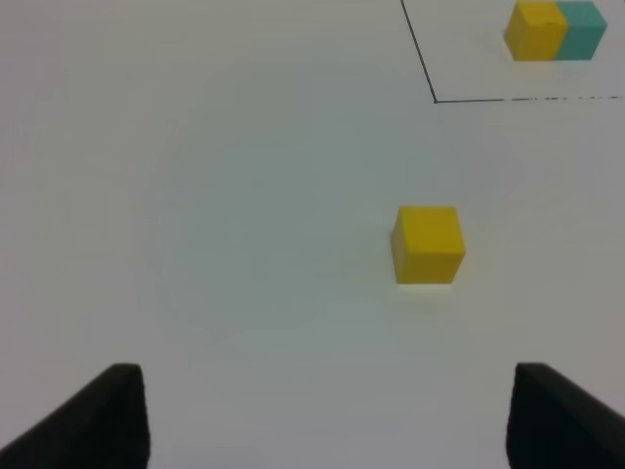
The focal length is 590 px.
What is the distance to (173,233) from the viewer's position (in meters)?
0.418

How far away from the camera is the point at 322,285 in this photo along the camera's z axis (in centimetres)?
39.6

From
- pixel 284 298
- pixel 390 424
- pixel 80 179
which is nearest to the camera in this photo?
pixel 390 424

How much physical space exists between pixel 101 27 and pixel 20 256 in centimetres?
25.8

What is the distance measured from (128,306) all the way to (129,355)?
0.114ft

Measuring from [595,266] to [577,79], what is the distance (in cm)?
20.6

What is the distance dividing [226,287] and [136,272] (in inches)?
2.43

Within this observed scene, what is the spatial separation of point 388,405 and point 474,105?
28.3cm

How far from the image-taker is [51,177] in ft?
1.463

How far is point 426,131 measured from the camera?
49.0cm

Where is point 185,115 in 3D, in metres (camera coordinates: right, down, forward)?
(-0.104, -0.095, 0.490)

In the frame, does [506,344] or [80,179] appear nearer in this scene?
[506,344]

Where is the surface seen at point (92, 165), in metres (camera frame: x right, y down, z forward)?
(-0.166, -0.050, 0.454)

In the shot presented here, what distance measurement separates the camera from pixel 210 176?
452 mm

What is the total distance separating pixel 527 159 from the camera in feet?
1.557

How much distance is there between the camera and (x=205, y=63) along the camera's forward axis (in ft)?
1.746

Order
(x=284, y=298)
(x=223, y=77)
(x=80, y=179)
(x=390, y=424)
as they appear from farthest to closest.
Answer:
(x=223, y=77), (x=80, y=179), (x=284, y=298), (x=390, y=424)

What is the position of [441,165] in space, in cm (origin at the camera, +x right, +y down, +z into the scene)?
(10.2, -5.1, 46.7)

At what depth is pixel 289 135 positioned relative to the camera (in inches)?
18.95

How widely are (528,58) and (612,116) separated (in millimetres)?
93

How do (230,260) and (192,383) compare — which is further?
(230,260)

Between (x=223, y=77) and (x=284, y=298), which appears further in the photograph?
(x=223, y=77)

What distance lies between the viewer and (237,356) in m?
0.364
